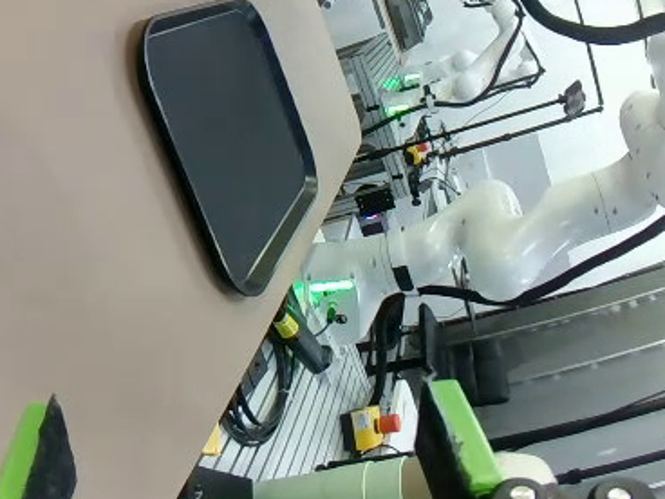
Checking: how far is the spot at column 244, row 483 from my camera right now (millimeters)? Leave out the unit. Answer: 769
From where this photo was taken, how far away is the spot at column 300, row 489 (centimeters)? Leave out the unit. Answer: 78.2
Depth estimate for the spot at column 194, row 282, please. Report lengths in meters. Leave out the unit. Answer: 0.522
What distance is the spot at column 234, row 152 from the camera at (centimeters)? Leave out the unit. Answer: 68.5
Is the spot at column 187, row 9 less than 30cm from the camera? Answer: no
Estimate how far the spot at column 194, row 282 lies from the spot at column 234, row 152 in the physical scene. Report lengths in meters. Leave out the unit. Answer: 0.209
